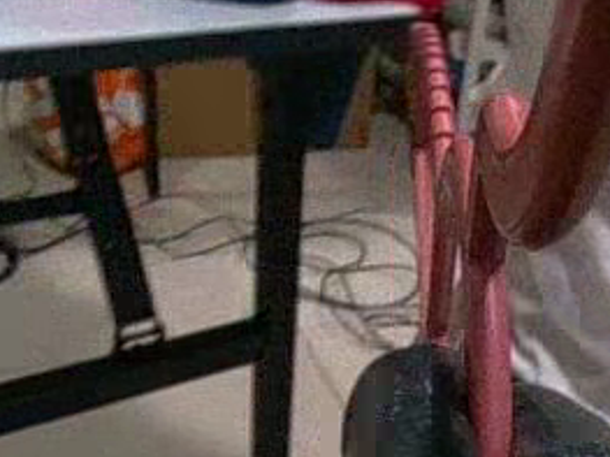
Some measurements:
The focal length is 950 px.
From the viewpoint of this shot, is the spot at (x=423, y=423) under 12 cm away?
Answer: Yes.
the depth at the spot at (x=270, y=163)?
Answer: I'd say 64.2 cm.
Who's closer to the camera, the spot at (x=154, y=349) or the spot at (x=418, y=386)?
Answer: Going with the spot at (x=418, y=386).
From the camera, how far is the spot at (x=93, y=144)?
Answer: Roughly 65.5 cm from the viewpoint.
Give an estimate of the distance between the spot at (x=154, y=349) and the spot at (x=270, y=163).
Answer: Around 17.1 cm, point to point.
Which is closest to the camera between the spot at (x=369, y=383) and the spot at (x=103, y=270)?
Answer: the spot at (x=369, y=383)
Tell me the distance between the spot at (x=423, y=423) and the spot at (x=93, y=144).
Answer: Best guess: 60.4 cm.
